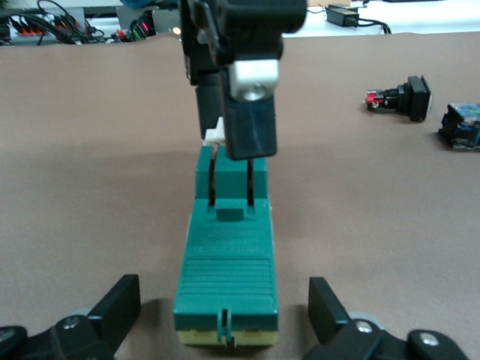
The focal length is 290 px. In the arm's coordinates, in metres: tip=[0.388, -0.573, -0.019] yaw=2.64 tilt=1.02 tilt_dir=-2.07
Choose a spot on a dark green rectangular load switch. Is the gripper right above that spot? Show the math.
Dark green rectangular load switch: at (226, 263)
Going straight down, the gripper lands at: (224, 293)
Error right in the picture ≈ 0.004 m
Error up in the picture ≈ -0.009 m, after correcting for the viewing angle (in raw pixels, the point is above the landing spot)
Picture right, in the arm's axes = (cos(yaw), sin(yaw)) = (cos(2.64), sin(2.64)) = (-0.877, 0.481)
Picture up, in the arm's axes = (-sin(yaw), cos(yaw)) = (-0.481, -0.877)
Move = error right × picture right + error up × picture up = 0.004 × (-0.877, 0.481) + (-0.009) × (-0.481, -0.877) = (0.001, 0.010) m
New position = tip + move = (0.388, -0.573) + (0.001, 0.010) = (0.389, -0.563) m
Length of the move = √(0.001² + 0.010²) = 0.010 m
Lined up (within 0.02 m)? 0.010 < 0.02, so yes
